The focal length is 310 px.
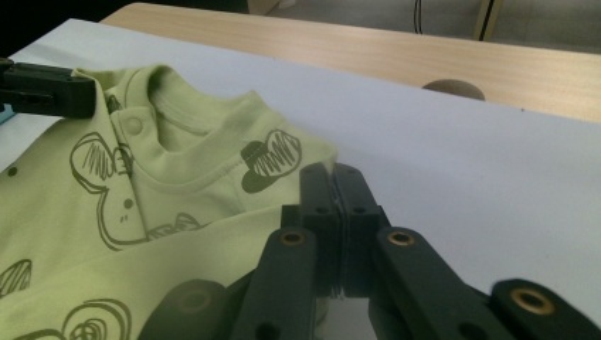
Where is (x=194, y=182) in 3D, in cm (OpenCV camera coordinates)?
(-5.5, 0.7, 16.2)

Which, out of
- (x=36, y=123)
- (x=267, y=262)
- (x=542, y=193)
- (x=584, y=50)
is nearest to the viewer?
(x=267, y=262)

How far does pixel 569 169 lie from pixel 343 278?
16.1 centimetres

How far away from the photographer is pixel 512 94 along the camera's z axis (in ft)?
0.764

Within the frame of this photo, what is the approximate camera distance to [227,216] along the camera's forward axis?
0.479ft

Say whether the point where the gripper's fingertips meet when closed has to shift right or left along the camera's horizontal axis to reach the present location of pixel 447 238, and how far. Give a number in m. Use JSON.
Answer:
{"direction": "right", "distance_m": 0.065}

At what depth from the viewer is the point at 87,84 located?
18.1 centimetres

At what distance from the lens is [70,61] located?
372 millimetres

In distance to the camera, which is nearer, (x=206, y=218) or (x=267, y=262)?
(x=267, y=262)

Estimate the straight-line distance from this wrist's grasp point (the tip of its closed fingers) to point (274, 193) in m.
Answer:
0.038

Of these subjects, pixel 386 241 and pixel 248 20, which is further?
pixel 248 20

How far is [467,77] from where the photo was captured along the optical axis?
0.253m

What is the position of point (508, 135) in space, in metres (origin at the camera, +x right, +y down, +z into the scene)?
(0.126, -0.020, 0.184)

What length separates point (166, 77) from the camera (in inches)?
7.45

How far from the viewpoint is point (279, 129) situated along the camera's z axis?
0.535ft

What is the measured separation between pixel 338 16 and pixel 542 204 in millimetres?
1648

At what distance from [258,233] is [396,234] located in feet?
0.217

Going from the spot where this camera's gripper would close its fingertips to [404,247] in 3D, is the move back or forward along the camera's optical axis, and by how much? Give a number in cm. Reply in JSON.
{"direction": "back", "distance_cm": 4.7}

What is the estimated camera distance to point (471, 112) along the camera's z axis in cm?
20.1

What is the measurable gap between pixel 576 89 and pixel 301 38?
24.7 cm

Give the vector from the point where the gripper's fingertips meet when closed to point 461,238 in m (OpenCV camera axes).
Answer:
(0.072, 0.028, 0.040)

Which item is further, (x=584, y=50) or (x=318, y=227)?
(x=584, y=50)

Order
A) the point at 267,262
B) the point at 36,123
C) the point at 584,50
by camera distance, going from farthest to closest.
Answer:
1. the point at 584,50
2. the point at 36,123
3. the point at 267,262

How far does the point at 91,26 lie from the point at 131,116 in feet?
1.166

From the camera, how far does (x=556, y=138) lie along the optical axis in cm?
17.7

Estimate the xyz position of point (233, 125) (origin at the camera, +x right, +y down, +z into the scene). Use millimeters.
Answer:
(-36, -24, 166)

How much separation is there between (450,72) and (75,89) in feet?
0.895
